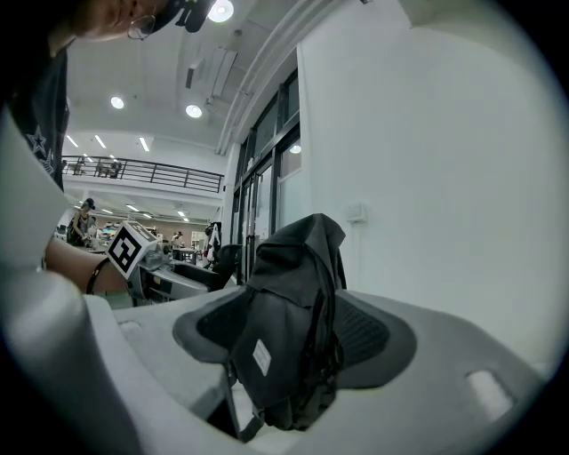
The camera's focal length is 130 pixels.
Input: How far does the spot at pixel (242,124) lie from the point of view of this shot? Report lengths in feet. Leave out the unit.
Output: 11.7
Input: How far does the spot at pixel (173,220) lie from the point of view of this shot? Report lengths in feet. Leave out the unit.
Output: 16.7
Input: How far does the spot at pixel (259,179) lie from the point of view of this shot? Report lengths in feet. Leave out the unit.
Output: 8.9
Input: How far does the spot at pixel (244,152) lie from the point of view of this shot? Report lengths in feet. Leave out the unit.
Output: 13.8
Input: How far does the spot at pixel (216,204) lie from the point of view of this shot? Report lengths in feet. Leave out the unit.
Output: 15.6
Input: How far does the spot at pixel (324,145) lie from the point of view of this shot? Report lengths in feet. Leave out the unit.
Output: 2.7
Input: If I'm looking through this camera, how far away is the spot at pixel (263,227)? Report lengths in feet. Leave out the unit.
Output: 7.6
